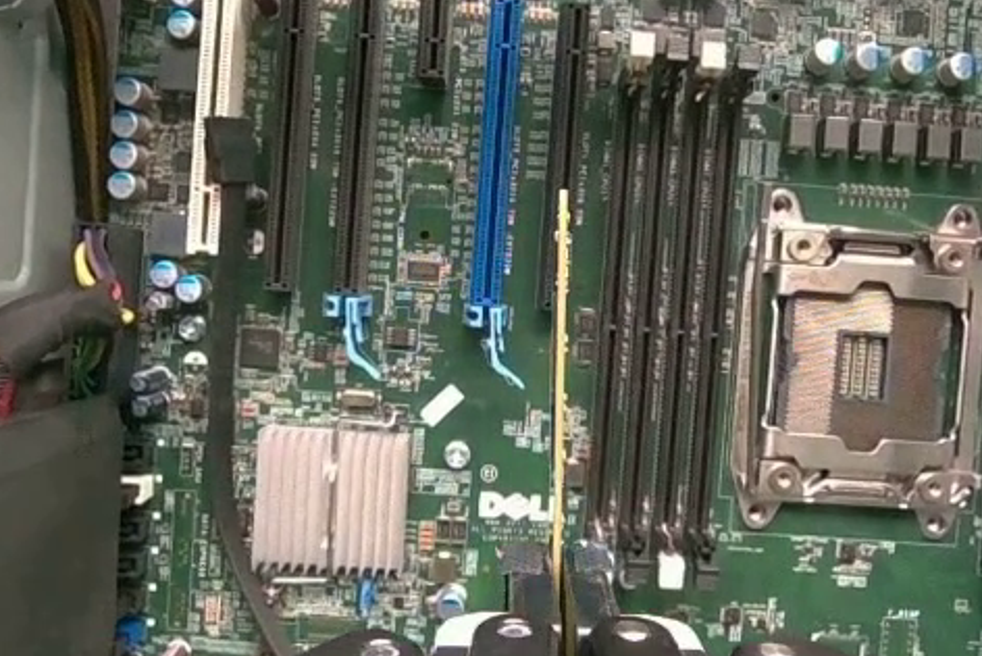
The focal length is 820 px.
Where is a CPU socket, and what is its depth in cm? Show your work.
Position in the image: (862, 321)
Endpoints: (852, 504), (868, 230)
Apparent size = sqrt((868 - 852)**2 + (504 - 230)**2) = 274 px
Real size ~ 8.3 cm
Distance = focal length * real size / apparent size = 820 * 8.3 / 274 = 24.8 cm
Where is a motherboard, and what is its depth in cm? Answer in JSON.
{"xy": [843, 425], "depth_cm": 24.6}
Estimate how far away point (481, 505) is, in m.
0.248
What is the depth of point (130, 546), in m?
0.243
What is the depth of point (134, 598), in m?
0.242
